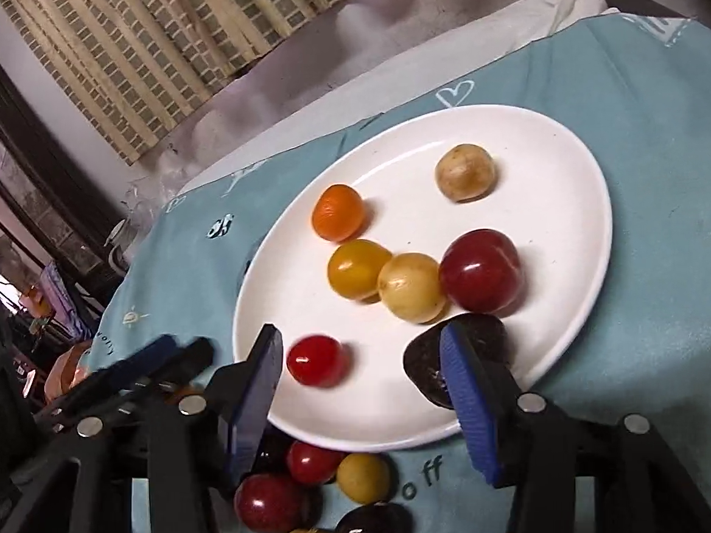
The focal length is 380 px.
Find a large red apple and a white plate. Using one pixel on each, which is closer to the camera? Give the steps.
Large red apple: at (482, 277), depth ≈ 16.1 cm
White plate: at (549, 201), depth ≈ 19.9 cm
Compare the depths: 16.1 < 19.9
Closer: large red apple
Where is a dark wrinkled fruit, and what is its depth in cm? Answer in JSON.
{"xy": [489, 335], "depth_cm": 14.6}
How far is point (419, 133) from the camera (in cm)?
29.8
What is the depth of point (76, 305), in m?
1.513
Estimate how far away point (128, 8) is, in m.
0.743
